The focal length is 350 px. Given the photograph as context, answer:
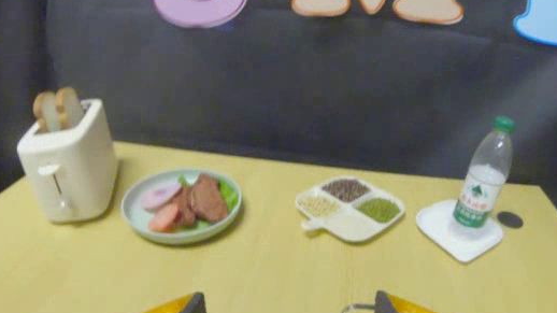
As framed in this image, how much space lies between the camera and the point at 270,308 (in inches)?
15.55

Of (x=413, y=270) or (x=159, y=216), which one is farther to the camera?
(x=159, y=216)

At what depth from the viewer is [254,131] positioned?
2.544 feet

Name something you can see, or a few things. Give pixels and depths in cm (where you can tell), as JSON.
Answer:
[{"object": "water bottle", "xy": [485, 175]}, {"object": "yellow bench", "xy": [274, 278], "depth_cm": 44.4}, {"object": "food plate", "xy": [182, 204], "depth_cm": 56.0}, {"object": "divided dish", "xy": [350, 205], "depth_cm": 57.4}, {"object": "toaster", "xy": [68, 168], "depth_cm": 48.7}]

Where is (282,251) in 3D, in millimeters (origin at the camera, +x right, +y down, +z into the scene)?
(4, 157, 495)

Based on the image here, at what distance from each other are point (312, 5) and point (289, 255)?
50.8 centimetres

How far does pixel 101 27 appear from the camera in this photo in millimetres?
731

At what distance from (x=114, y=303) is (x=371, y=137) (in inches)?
23.13

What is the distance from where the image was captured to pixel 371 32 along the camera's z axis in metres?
0.610

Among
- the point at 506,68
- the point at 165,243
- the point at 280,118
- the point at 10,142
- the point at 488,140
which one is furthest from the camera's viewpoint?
the point at 10,142

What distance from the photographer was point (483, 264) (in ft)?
1.428

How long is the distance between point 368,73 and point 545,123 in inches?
16.02

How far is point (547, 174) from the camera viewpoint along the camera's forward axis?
0.636 metres

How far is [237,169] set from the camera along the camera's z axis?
2.368 feet

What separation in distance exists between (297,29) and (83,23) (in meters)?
0.552

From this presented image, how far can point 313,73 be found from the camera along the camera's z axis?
678 mm

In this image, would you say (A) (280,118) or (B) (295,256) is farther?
(A) (280,118)

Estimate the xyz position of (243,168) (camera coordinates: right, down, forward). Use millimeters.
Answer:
(-73, 28, 726)
